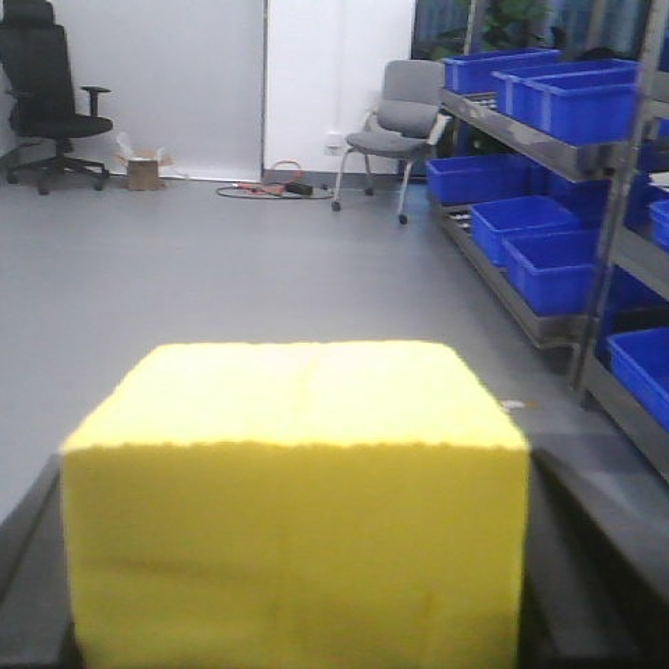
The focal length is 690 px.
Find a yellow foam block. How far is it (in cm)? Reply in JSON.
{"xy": [296, 489], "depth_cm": 7.4}
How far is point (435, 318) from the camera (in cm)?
260.7
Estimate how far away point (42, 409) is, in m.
1.92
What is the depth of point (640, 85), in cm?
183.4
